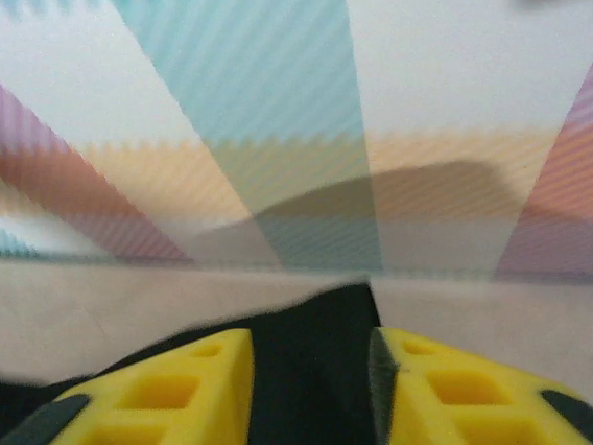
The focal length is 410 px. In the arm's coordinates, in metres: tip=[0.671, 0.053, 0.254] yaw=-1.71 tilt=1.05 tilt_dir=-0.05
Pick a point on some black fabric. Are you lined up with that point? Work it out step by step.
Black fabric: at (311, 398)
Where the gripper would land if lowered straight down: (364, 425)
Offset right in the picture ≈ -0.035 m
Offset up in the picture ≈ 0.017 m
Picture right, in the arm's axes = (cos(yaw), sin(yaw)) = (cos(-1.71), sin(-1.71)) = (-0.139, -0.990)
Picture up, in the arm's axes = (-sin(yaw), cos(yaw)) = (0.990, -0.139)
Move = offset right × picture right + offset up × picture up = -0.035 × (-0.139, -0.990) + 0.017 × (0.990, -0.139) = (0.022, 0.032) m
New position = tip + move = (0.671, 0.053) + (0.022, 0.032) = (0.693, 0.085) m
Distance to move = √(0.022² + 0.032²) = 0.039 m
Lined up (within 0.02 m)? 0.039 ≥ 0.02, so no
